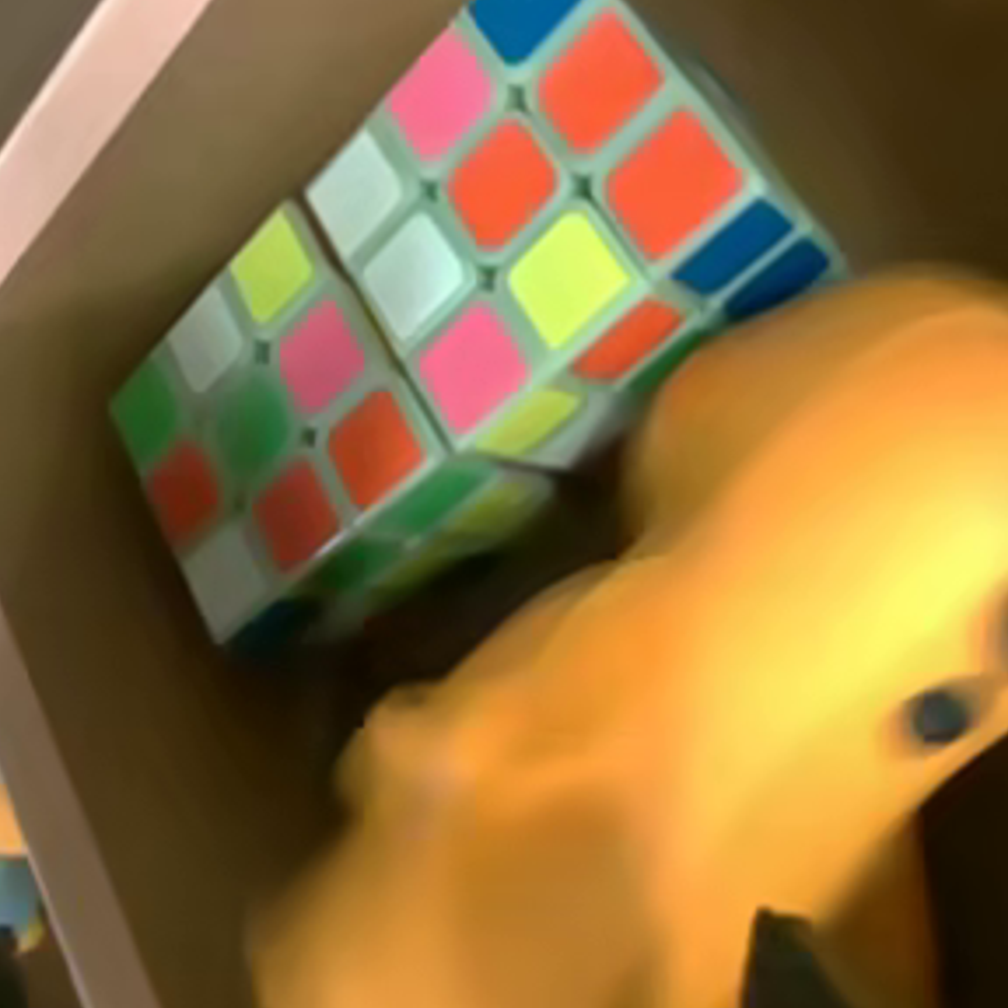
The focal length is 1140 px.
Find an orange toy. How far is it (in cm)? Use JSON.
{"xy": [663, 768], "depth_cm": 13.9}
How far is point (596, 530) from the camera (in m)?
0.212
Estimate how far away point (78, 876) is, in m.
0.167
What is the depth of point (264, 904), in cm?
18.1
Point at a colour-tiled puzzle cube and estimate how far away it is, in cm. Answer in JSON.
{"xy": [320, 502], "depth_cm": 19.0}
